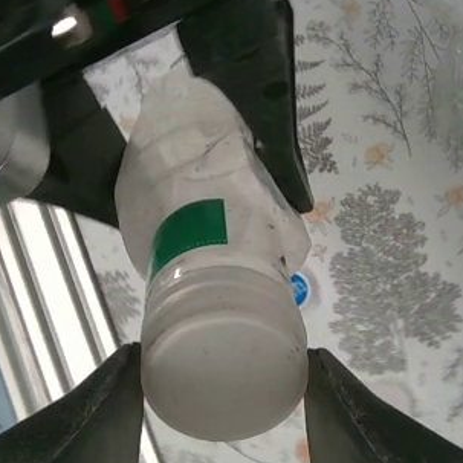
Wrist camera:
Input: Is the white cap at [223, 336] too wide for the fingers, given they open to 5.6 centimetres?
a: Yes
b: No
Output: b
Input: Looking at the frame, which way is the white cap at [223, 336] from the bottle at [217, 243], up or down?
a: up
b: down
Output: b
